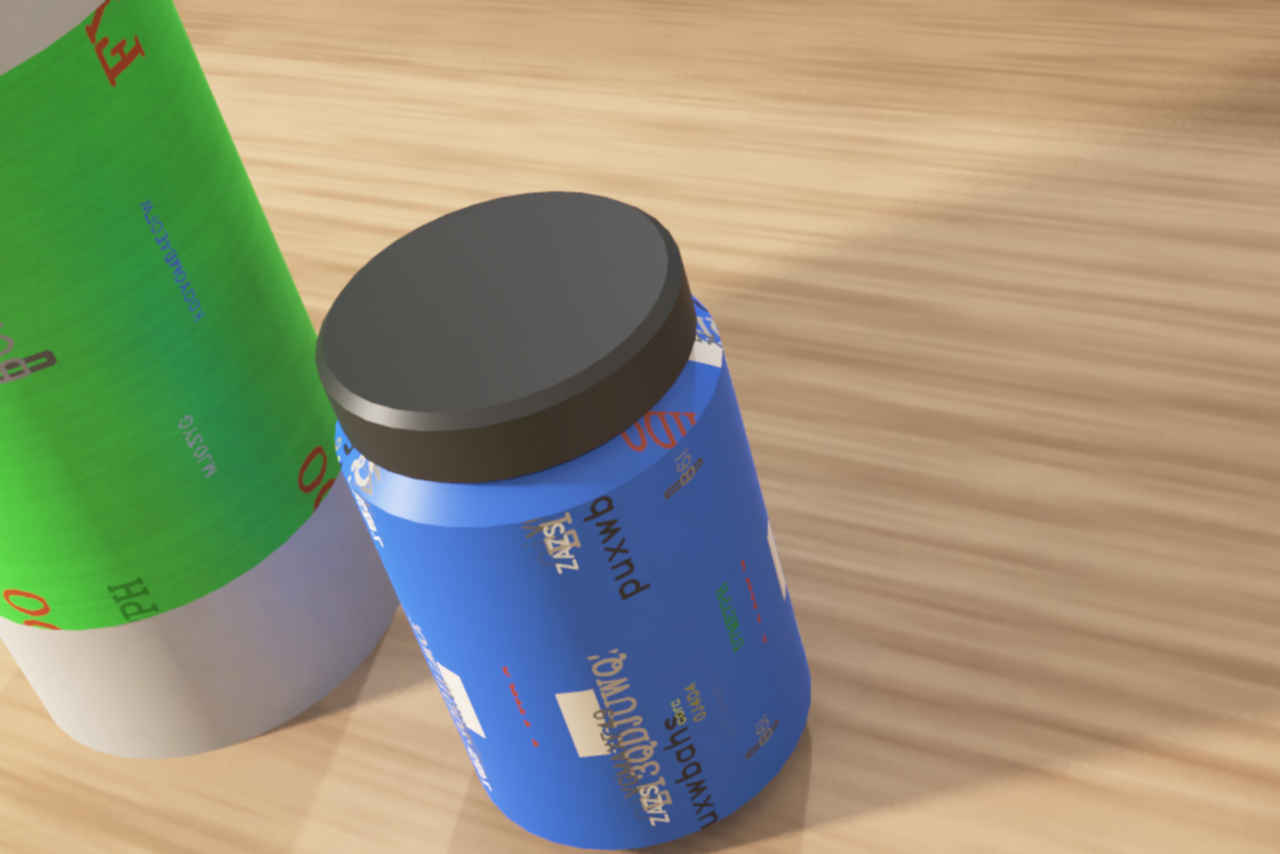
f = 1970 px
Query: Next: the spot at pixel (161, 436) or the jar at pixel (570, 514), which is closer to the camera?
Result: The jar at pixel (570, 514).
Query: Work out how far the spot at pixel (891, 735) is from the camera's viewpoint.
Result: Roughly 37.6 cm.
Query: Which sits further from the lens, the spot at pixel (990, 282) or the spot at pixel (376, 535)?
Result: The spot at pixel (990, 282).
